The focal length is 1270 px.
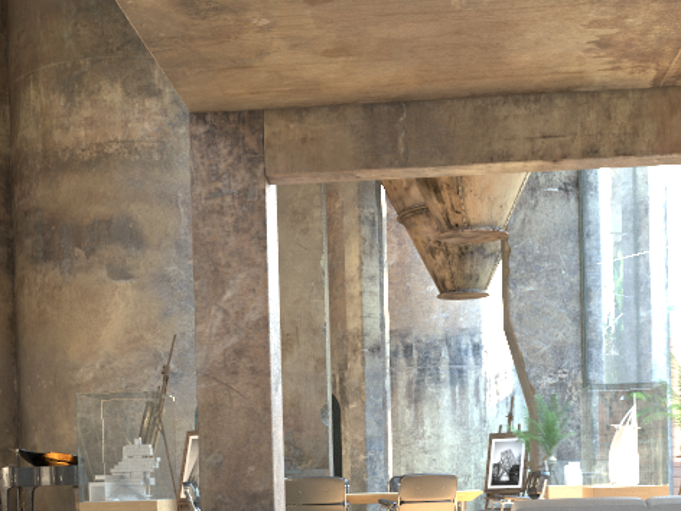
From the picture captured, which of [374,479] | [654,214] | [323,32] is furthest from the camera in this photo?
[654,214]

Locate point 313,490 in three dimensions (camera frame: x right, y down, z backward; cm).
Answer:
(-26, 225, -1219)

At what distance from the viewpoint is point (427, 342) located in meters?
23.7

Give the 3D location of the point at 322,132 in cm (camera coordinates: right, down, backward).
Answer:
(-15, -96, -1064)

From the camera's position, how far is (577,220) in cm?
1687

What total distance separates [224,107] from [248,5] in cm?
217

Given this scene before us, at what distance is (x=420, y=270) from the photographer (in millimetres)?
23968

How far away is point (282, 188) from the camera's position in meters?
17.8

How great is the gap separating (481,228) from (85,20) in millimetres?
12888

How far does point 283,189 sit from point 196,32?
8824mm

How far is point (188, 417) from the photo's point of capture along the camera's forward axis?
24.1 metres

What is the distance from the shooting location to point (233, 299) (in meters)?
10.5

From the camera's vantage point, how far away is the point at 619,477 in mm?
29830

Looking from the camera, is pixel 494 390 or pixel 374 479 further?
pixel 494 390

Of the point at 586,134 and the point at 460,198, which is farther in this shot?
the point at 460,198

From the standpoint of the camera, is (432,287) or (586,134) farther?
(432,287)

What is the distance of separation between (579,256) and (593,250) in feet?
33.4

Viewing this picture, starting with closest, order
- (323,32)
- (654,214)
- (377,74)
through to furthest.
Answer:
1. (323,32)
2. (377,74)
3. (654,214)

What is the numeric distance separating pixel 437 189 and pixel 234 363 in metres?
5.25

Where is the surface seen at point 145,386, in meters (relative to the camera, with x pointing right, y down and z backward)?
(-3.71, 2.44, -24.03)

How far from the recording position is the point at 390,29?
29.7ft

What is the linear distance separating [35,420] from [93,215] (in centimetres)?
414

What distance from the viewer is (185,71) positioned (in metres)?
9.73
